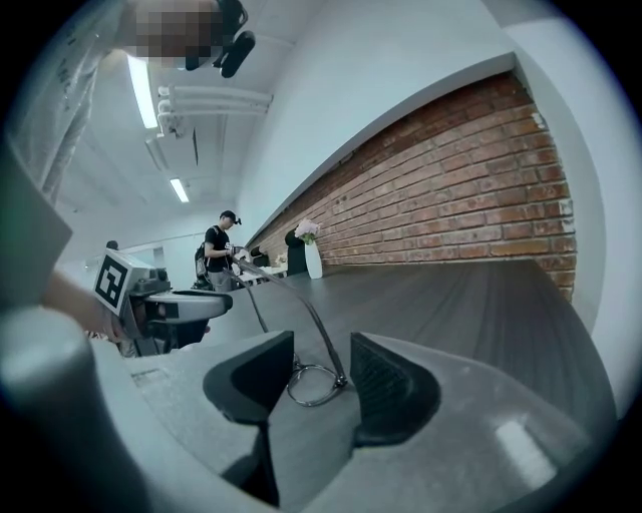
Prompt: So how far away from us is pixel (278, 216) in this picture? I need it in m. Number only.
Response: 1.984

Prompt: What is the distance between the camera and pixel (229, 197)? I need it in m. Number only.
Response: 4.245

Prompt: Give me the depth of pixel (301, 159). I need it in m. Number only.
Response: 1.051

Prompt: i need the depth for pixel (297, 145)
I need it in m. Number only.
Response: 1.061

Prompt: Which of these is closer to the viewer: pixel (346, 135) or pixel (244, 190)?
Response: pixel (346, 135)

